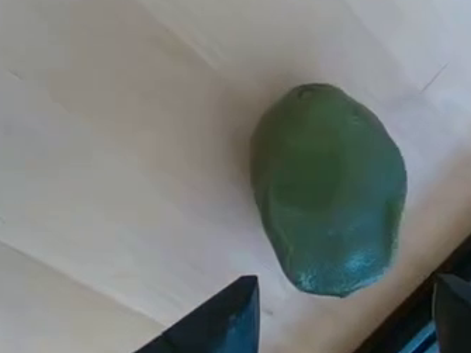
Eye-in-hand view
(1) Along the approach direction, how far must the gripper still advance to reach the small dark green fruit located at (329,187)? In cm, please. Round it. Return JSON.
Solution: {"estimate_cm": 4}
